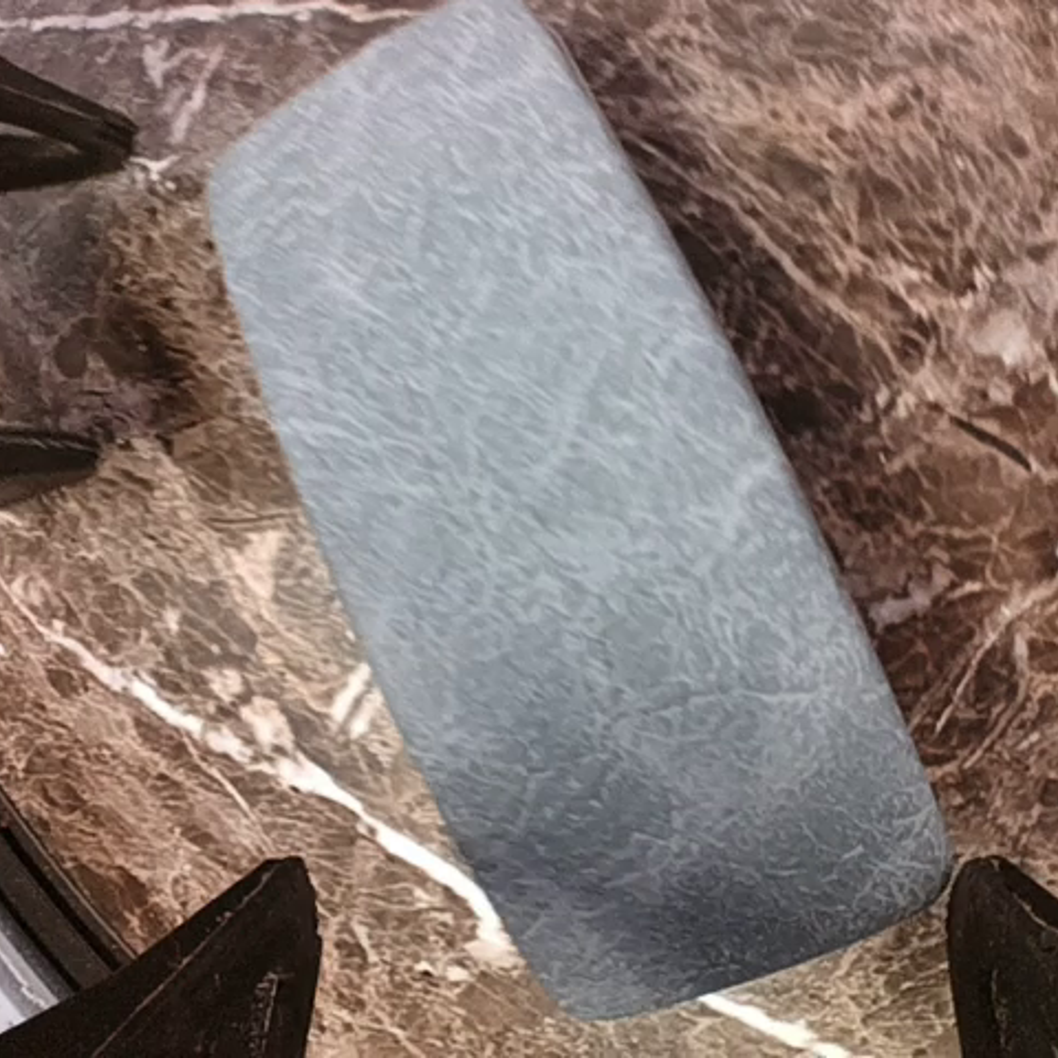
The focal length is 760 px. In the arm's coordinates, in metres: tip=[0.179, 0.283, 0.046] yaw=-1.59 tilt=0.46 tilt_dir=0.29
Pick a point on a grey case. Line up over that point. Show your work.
Grey case: at (622, 660)
Where the gripper would land: (636, 903)
Gap right in the image ≈ -0.002 m
Gap up in the image ≈ 0.035 m
Image right, in the arm's axes = (cos(yaw), sin(yaw)) = (cos(-1.59), sin(-1.59)) = (-0.019, -1.000)
Image up, in the arm's axes = (-sin(yaw), cos(yaw)) = (1.000, -0.019)
Move = gap right × image right + gap up × image up = -0.002 × (-0.019, -1.000) + 0.035 × (1.000, -0.019) = (0.035, 0.001) m
New position = tip + move = (0.179, 0.283) + (0.035, 0.001) = (0.214, 0.284) m
Length of the move = √(0.035² + 0.001²) = 0.035 m
Already lined up (within 0.02 m)? 0.035 ≥ 0.02, so no
